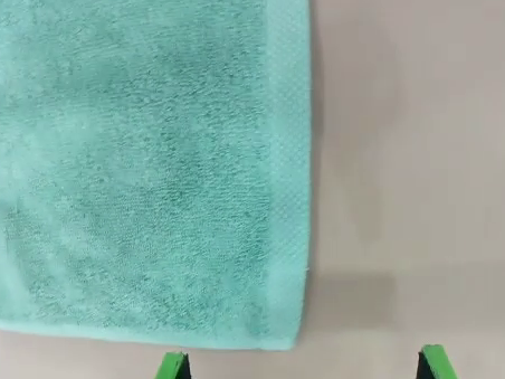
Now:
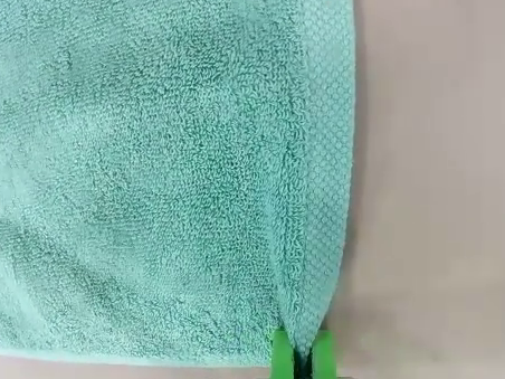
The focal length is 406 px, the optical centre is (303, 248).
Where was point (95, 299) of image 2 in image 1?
[73, 274]
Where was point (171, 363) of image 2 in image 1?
[130, 337]
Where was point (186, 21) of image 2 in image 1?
[170, 43]
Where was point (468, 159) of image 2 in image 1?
[395, 172]
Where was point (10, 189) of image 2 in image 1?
[8, 173]
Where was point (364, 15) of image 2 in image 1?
[316, 49]
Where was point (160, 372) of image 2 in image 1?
[125, 344]
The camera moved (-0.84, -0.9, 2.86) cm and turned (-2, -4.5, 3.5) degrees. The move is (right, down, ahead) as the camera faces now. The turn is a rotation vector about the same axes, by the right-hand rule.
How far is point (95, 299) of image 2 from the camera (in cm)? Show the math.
In image 1: (73, 274)
Lens distortion: too large to triangulate
Depth ≈ 16.0 cm
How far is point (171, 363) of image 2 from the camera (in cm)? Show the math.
In image 1: (130, 337)
Lens distortion: too large to triangulate
Depth ≈ 16.9 cm
